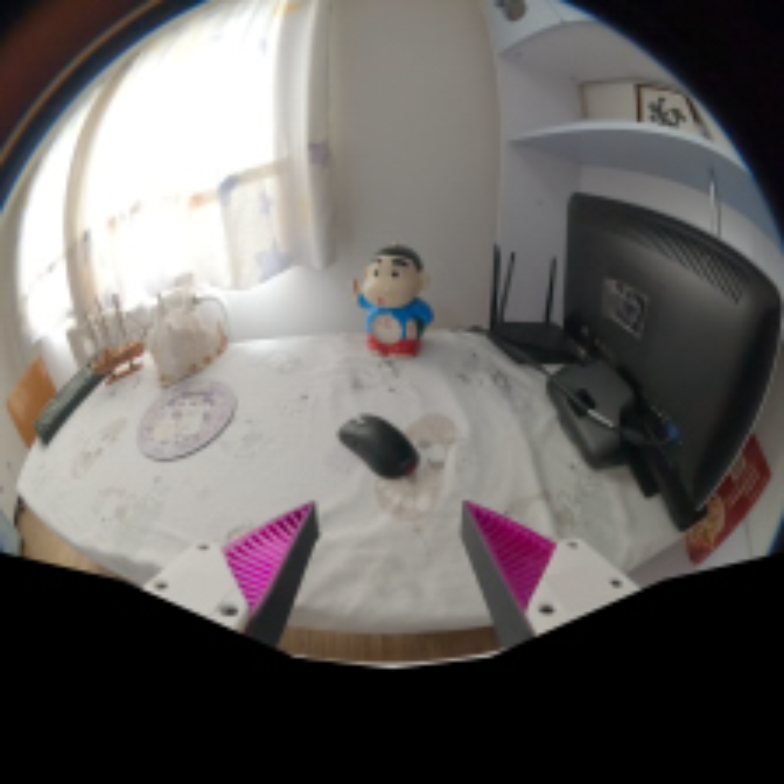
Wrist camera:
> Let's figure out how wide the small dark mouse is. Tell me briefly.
My estimate is 5.2 centimeters.
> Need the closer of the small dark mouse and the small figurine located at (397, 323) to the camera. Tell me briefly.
That would be the small dark mouse.
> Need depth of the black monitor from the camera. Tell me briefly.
Somewhere near 32.0 centimeters.
